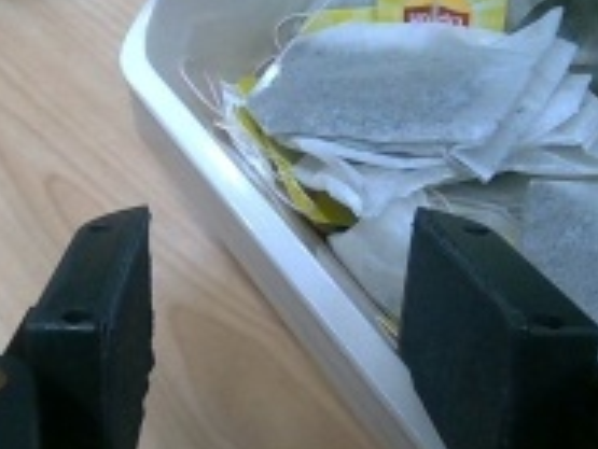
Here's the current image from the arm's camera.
Need depth of the point at column 234, row 124 from the camera. In mm, please. Answer: 184 mm
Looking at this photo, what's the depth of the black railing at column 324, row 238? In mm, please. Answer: Can't see any black railing
Estimate how far from the lens the tea bags at column 560, row 124 is. In mm, please. Answer: 185 mm
